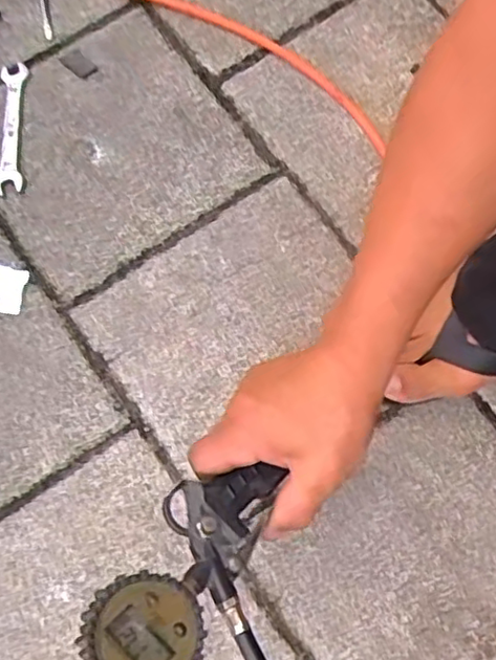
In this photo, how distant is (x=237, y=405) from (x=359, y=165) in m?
0.331

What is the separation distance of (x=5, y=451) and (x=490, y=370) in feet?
1.367

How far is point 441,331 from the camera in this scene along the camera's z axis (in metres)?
0.557

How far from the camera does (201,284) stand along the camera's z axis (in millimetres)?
636

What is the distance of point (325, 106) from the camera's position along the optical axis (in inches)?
27.40

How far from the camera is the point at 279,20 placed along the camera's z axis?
2.389ft

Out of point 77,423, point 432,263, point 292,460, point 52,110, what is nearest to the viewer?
point 432,263

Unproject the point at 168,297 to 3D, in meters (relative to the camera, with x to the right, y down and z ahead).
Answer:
(-0.072, -0.030, 0.632)

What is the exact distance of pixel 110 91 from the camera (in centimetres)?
70.4

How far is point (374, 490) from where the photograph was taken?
1.886 ft

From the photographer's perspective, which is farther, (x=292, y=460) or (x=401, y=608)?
(x=401, y=608)

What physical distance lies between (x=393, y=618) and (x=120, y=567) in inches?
9.00

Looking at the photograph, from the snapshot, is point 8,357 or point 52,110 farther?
point 52,110

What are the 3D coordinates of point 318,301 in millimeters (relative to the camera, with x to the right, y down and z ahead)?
(65, -26, 630)

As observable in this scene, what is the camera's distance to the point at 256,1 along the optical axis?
74.2 centimetres

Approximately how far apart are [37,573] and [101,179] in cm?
36.3

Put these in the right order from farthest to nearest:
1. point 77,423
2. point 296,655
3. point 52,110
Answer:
point 52,110
point 77,423
point 296,655

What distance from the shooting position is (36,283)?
0.641 meters

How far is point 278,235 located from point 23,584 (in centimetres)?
37.6

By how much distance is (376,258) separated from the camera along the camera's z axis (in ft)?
1.280

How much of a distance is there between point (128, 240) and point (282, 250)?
14.5cm

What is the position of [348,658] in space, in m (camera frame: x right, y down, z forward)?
(0.081, 0.264, 0.534)

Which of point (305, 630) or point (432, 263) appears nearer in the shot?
point (432, 263)
